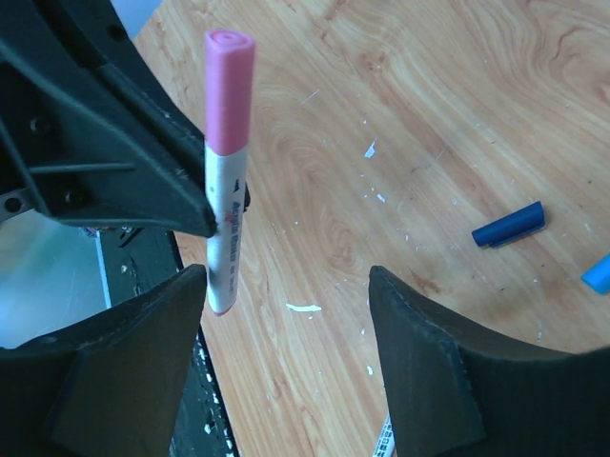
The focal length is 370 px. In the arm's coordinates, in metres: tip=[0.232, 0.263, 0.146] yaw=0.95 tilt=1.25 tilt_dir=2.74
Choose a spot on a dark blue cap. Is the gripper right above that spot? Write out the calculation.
Dark blue cap: at (526, 221)
Where the gripper would land: (396, 306)
Gap right in the picture ≈ 0.087 m
Gap up in the picture ≈ 0.042 m
Picture right, in the arm's axes = (cos(yaw), sin(yaw)) = (cos(0.95), sin(0.95)) = (0.582, 0.813)
Picture up, in the arm's axes = (-sin(yaw), cos(yaw)) = (-0.813, 0.582)
Move = gap right × picture right + gap up × picture up = 0.087 × (0.582, 0.813) + 0.042 × (-0.813, 0.582) = (0.016, 0.095) m
Goal = tip + move = (0.232, 0.263) + (0.016, 0.095) = (0.248, 0.358) m
Length of the move = √(0.016² + 0.095²) = 0.096 m
Lined up (within 0.02 m)? 0.096 ≥ 0.02, so no
